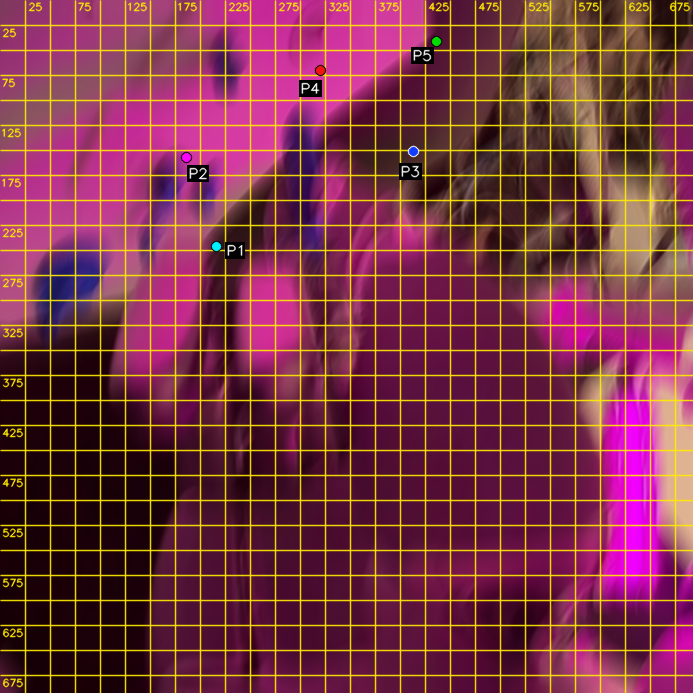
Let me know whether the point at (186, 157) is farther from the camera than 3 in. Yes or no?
Yes.

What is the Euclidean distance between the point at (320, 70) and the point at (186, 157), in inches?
~4.1 in.

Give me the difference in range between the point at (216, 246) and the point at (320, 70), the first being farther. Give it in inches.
~6.6 in.

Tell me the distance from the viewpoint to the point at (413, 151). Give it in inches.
~16.2 in.

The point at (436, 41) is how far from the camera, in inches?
~7.1 in.

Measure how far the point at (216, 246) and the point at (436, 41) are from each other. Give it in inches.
~12.0 in.

